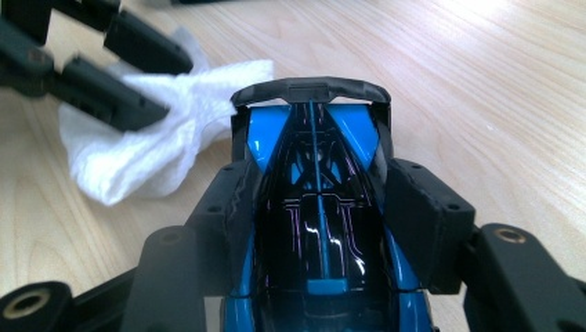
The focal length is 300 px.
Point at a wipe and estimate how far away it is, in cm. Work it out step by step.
Pixel: (129, 162)
Edges: (74, 178), (243, 62)
Apparent size = sqrt((243 - 74)^2 + (178 - 62)^2) = 205 px
True size ≈ 9.3 cm
Depth = focal length * true size / apparent size = 300 * 9.3 / 205 = 13.6 cm
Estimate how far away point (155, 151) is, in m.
0.132
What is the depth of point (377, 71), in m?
0.184
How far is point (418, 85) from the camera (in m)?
0.177
